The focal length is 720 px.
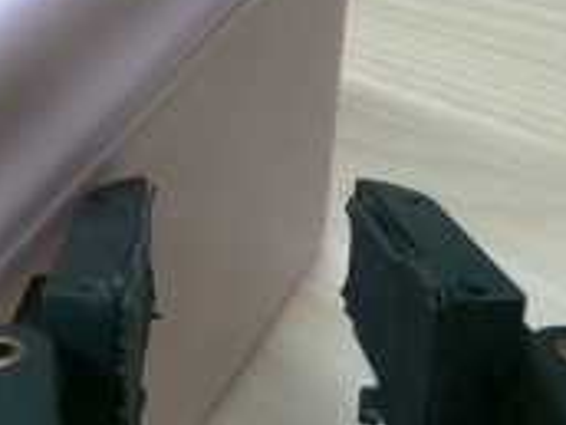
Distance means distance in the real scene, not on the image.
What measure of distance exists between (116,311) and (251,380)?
0.15m

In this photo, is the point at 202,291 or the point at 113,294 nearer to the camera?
the point at 113,294

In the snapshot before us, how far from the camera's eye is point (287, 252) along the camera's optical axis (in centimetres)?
20.9

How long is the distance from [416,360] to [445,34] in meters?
0.25

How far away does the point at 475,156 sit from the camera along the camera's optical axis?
0.877 ft

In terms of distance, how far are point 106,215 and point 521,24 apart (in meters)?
0.27

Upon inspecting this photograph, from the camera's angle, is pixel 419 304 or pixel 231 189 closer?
pixel 419 304

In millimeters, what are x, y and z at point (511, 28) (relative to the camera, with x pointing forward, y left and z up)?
(312, -94, 78)

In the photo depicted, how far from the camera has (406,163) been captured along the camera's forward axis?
0.27 m

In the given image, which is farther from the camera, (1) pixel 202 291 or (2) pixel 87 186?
(1) pixel 202 291

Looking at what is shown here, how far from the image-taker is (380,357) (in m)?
0.09

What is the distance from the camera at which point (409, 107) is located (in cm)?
28.4

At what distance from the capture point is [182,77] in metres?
0.10

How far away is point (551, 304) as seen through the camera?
0.753 feet

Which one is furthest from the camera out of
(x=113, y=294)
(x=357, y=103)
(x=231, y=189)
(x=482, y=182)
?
(x=357, y=103)

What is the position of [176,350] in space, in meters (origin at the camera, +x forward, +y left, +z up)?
(0.165, 0.025, -0.032)

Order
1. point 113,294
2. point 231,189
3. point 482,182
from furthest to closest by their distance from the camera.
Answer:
point 482,182 > point 231,189 > point 113,294

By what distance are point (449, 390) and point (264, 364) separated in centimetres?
14.4

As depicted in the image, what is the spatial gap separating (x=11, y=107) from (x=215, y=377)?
0.14 meters

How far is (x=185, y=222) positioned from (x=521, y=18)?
23.4 centimetres

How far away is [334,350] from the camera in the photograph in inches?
8.62

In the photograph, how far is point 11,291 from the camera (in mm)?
83

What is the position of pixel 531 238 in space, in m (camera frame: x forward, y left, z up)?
(0.245, -0.079, -0.008)
